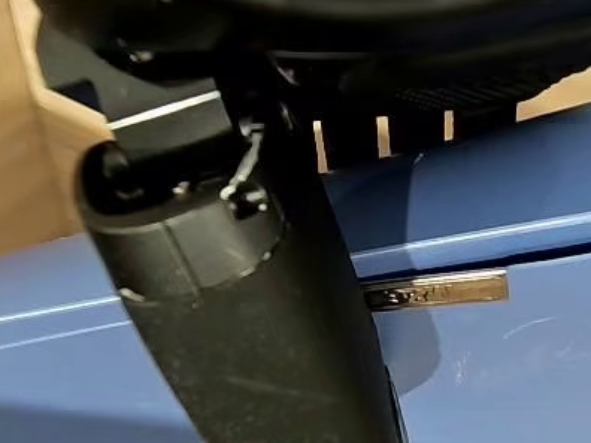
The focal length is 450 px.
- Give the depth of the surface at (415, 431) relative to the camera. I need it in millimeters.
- The camera is 122 mm from the surface at (415, 431).
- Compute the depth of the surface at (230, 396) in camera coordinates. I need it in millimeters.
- I'd estimate 75 mm.
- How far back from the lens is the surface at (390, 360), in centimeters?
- Looks like 10.5 cm.
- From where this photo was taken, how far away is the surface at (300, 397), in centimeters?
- Looks like 7.4 cm.
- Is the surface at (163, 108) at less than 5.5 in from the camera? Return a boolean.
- true
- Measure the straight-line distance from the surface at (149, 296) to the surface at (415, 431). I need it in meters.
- 0.091 m
